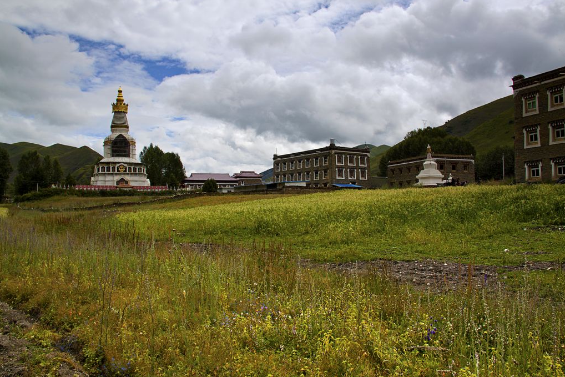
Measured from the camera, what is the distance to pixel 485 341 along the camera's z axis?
17.9 feet

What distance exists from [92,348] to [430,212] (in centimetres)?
1627

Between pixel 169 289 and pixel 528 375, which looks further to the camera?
pixel 169 289

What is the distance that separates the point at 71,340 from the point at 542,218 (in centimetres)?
1720

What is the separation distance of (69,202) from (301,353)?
170 feet

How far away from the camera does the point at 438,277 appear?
9.33 metres

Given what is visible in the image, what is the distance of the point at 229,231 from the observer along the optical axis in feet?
62.4

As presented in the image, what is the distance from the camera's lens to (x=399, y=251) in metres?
13.1

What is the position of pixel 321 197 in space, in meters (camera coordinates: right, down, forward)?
(2.82, 0.69, 29.14)

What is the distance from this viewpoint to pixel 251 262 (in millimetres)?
8969

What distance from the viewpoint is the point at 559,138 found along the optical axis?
3781cm

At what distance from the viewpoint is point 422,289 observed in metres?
8.18

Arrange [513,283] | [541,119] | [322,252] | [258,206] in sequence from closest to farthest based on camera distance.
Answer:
[513,283]
[322,252]
[258,206]
[541,119]

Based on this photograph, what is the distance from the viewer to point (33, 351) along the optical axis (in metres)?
5.13

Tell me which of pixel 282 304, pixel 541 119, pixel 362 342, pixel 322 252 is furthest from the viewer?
pixel 541 119

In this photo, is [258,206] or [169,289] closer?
[169,289]

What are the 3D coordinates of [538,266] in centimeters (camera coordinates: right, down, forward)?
(649, 199, 1012)

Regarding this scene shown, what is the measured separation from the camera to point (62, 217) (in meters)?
22.9

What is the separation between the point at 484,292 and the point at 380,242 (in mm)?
7646

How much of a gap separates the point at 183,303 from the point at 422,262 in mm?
7353

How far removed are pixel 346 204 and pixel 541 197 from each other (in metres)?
9.27

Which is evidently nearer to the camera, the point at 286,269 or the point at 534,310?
the point at 534,310

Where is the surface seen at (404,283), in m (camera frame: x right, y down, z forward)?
(2.58, 2.01, 8.46)
